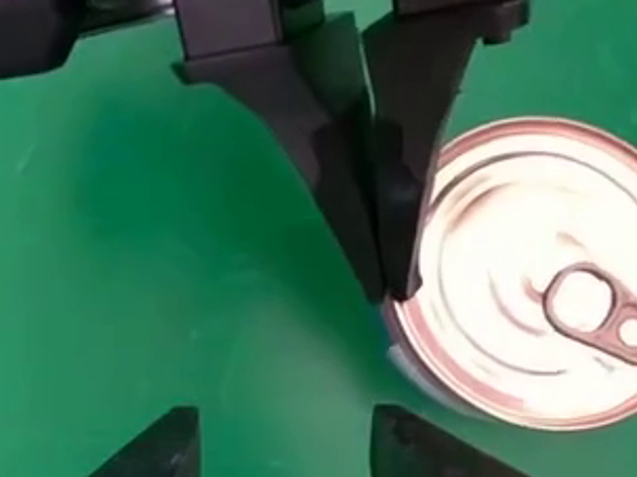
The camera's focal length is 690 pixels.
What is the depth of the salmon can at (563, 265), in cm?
18.3
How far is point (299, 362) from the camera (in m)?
0.221
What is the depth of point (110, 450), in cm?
21.6
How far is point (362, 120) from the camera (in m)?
0.167
